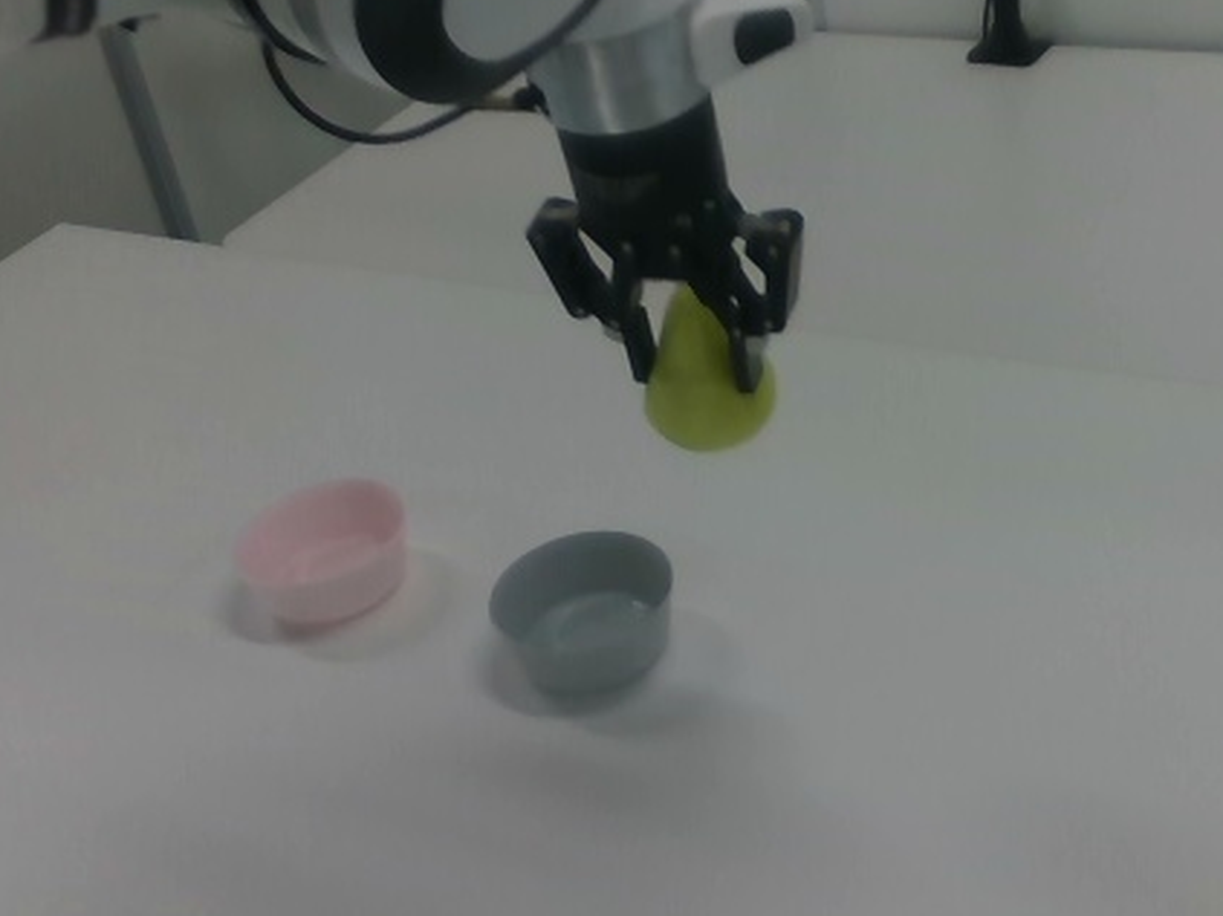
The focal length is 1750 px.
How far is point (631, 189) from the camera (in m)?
0.805
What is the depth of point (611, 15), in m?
0.741
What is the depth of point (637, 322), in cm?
91.4
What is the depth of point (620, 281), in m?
0.875
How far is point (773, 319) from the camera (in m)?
0.867
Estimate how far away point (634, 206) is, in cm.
81.2
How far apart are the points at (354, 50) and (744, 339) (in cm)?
28.2
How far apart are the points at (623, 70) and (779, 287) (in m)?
0.146
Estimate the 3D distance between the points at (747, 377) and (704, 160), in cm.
13.5
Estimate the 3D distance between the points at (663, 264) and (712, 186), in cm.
5.8
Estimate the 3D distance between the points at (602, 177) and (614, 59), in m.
0.069
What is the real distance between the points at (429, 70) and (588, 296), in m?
0.240
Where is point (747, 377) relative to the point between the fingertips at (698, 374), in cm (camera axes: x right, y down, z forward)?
2.6, 0.2, -2.3
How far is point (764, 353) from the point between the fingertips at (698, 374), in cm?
4.2
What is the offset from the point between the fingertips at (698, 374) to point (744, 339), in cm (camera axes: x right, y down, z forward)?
2.5, -1.7, -3.7
